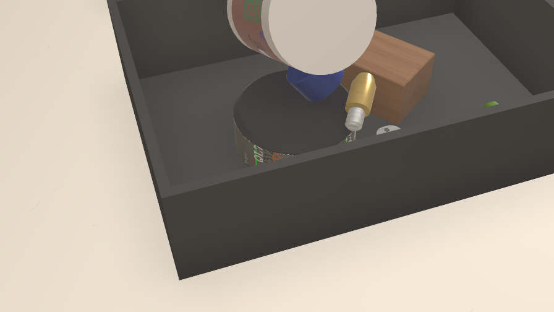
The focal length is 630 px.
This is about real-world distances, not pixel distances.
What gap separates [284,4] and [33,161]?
0.741 ft

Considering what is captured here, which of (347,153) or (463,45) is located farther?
(463,45)

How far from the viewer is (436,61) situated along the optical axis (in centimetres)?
51.6

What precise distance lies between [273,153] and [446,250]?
12.3cm

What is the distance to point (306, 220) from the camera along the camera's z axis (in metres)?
0.38

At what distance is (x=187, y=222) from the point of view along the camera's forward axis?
34.1 centimetres

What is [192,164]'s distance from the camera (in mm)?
438

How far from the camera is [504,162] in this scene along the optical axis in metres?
0.40

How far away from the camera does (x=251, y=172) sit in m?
0.33

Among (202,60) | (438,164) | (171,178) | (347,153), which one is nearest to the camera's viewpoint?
(347,153)

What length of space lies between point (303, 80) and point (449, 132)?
100mm

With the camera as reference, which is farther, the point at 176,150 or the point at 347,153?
the point at 176,150

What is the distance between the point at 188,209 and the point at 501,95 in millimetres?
277

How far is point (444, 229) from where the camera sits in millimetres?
399

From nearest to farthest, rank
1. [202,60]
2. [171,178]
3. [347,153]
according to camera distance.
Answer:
[347,153] → [171,178] → [202,60]

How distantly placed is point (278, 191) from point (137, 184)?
4.93 inches

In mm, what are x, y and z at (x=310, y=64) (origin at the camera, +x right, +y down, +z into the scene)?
(18, -50, 344)

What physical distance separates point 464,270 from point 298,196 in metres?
0.11

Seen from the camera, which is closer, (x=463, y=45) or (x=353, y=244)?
(x=353, y=244)

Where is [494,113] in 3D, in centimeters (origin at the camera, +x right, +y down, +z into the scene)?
(12.6, -2.4, 36.4)

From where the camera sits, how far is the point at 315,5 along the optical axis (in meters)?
0.34

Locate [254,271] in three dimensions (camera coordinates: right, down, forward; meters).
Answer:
(-0.014, 0.069, 0.379)

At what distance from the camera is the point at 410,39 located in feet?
1.76
